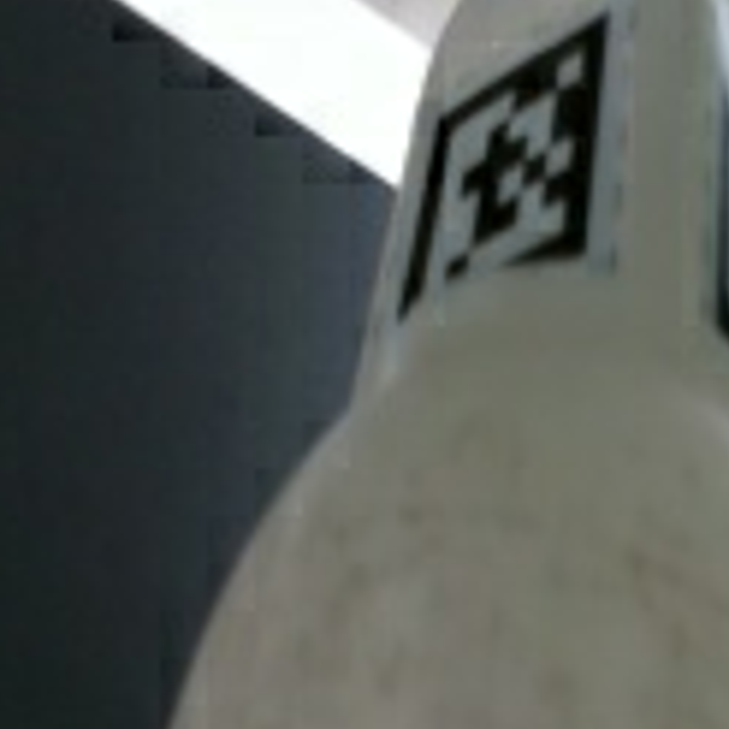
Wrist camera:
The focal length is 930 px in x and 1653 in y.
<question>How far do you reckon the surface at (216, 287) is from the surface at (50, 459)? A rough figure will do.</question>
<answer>65 mm.</answer>
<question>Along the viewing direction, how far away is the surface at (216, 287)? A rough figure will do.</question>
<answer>256 mm.</answer>
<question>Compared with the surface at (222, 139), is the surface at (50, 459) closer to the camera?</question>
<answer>Nope.</answer>
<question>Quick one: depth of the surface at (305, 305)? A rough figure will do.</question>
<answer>255 mm.</answer>
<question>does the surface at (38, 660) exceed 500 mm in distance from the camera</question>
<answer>Nope.</answer>
